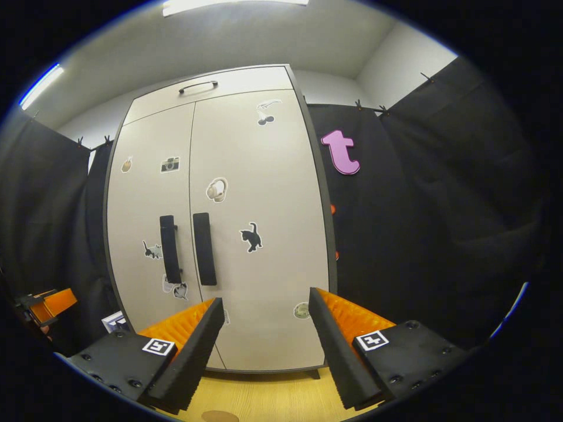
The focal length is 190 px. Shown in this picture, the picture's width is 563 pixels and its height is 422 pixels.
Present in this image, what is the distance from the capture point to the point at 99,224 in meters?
0.543

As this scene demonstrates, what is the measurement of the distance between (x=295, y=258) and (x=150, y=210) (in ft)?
1.040

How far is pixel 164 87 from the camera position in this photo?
395mm

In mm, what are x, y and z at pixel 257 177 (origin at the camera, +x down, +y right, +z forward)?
(-73, -45, 351)

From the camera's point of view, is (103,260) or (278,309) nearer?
(278,309)

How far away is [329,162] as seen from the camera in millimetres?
946

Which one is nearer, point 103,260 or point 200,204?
point 200,204

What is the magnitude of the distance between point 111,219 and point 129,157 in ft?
0.603

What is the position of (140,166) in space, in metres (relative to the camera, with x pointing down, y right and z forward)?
(-0.123, -0.326, 0.339)

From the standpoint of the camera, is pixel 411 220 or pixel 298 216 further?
pixel 411 220

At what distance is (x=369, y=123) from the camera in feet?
3.280

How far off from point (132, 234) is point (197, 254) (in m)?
0.186

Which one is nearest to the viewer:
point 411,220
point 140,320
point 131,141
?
point 140,320

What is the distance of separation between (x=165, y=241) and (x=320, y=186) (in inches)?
12.31

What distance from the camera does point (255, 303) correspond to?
313 millimetres

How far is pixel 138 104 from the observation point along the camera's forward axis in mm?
384

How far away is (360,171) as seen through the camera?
0.945 m

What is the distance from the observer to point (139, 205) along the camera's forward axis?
325 millimetres

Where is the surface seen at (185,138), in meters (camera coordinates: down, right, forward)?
(-0.190, -0.210, 0.354)

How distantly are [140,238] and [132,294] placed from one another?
0.542 ft

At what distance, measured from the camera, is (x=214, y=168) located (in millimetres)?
346

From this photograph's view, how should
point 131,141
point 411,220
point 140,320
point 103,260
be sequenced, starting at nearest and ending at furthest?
1. point 140,320
2. point 131,141
3. point 103,260
4. point 411,220

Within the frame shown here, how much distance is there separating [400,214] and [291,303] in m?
0.902
